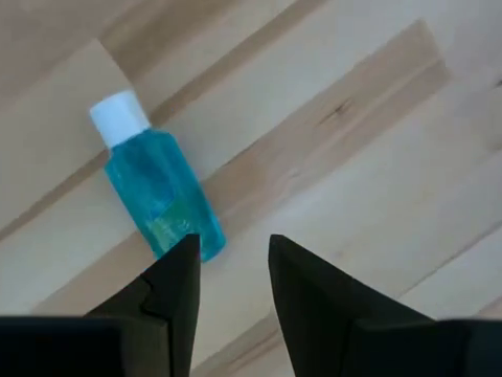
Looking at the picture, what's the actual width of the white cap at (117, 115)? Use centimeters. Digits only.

2.1

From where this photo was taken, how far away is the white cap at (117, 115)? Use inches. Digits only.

5.6

